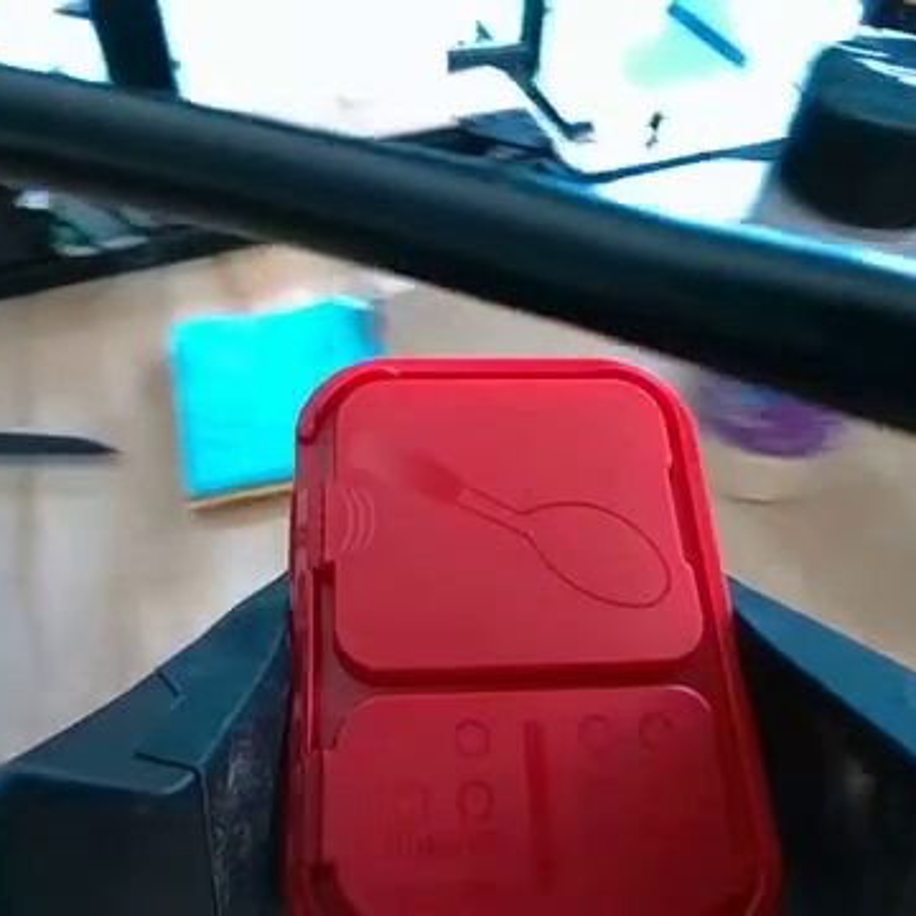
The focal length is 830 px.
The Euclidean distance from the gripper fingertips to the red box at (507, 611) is 2.4cm.
